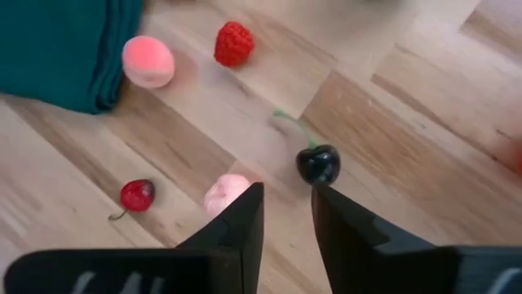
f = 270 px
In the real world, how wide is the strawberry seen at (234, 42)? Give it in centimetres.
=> Roughly 2.3 cm
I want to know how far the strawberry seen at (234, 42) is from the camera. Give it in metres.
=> Roughly 0.155 m
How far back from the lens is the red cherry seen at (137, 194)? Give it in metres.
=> Roughly 0.181 m
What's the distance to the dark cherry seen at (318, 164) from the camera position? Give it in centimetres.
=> Roughly 15.0 cm
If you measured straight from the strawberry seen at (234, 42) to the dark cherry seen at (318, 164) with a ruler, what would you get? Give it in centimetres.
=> Roughly 8.6 cm
